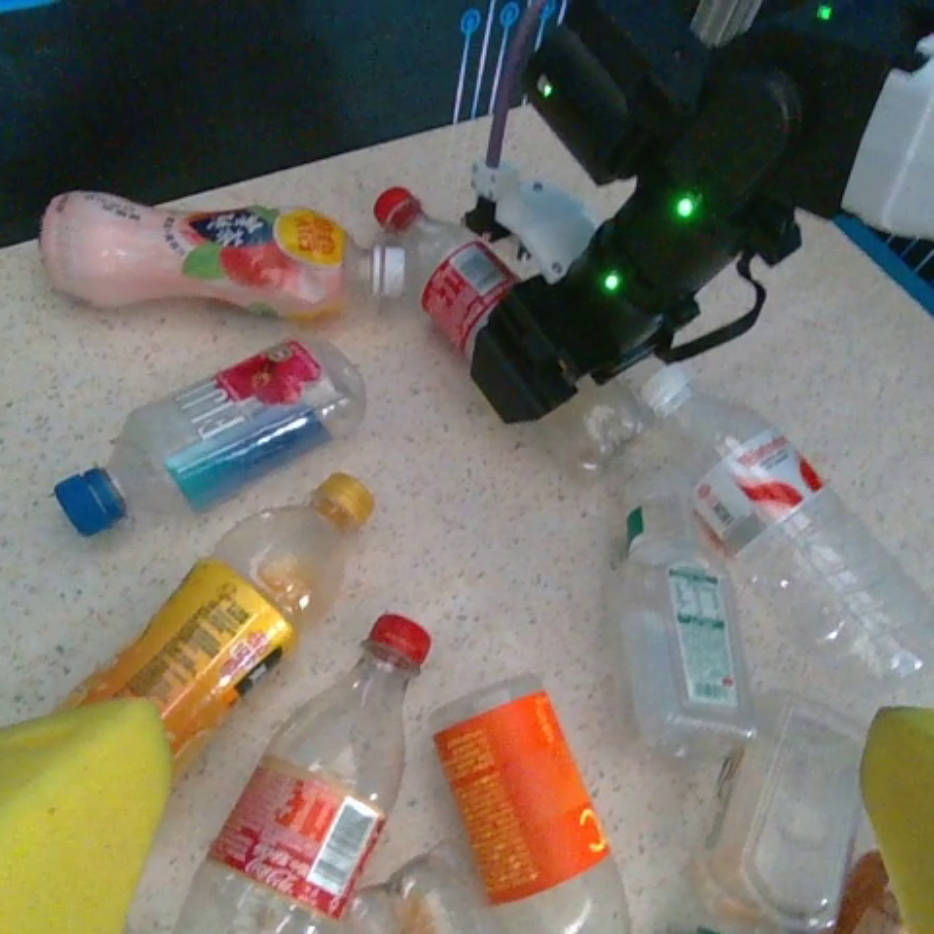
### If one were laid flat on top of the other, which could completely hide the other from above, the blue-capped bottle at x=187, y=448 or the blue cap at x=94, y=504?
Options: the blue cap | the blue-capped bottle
the blue-capped bottle

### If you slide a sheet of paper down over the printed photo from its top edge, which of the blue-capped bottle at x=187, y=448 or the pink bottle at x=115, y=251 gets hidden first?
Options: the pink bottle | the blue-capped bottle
the pink bottle

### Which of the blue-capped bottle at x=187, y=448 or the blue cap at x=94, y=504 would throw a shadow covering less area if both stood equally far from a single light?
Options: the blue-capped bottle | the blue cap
the blue cap

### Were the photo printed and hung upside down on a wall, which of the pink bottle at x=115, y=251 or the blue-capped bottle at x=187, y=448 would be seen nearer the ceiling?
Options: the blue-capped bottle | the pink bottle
the blue-capped bottle

